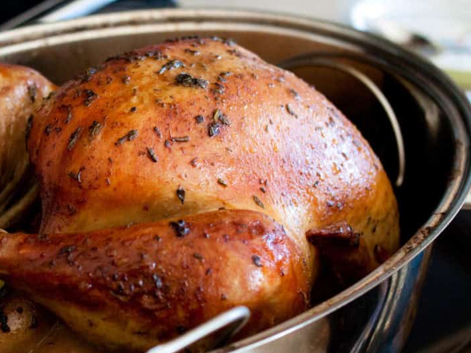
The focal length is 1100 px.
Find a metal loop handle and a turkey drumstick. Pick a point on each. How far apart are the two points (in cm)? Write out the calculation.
Metal loop handle: pixel (366, 83), depth: about 73.8 cm
Turkey drumstick: pixel (116, 268), depth: about 53.9 cm
Difference in the image plane: about 19.8 cm
Depth difference = 73.8 - 53.9 = 19.9 cm
Total distance = sqrt(difference in the image plane^2 + depth difference^2) = sqrt(19.8^2 + 19.9^2) = 28.1 cm
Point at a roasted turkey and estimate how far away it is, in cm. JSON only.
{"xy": [112, 213], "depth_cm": 57.1}
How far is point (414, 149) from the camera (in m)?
0.737
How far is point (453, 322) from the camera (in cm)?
68.3
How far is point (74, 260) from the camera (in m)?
0.549
